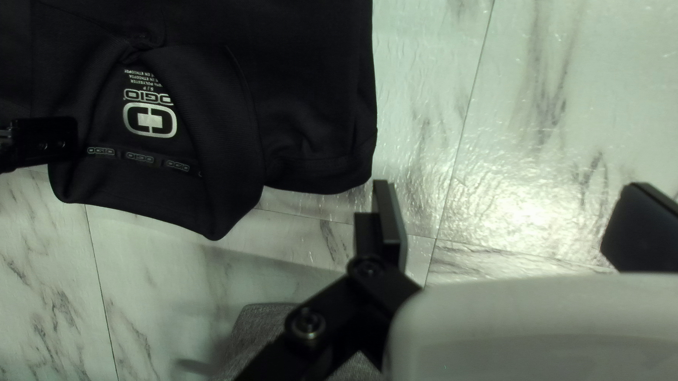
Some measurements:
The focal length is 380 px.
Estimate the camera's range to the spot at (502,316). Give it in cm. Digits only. 7
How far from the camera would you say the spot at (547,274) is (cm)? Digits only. 30
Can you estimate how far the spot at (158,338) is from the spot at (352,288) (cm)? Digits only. 37
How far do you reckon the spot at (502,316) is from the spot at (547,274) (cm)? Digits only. 27
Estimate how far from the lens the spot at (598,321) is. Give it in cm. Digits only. 7
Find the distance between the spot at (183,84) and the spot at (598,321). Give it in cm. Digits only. 26
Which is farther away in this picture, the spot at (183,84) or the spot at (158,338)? spot at (158,338)
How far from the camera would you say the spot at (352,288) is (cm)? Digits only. 10
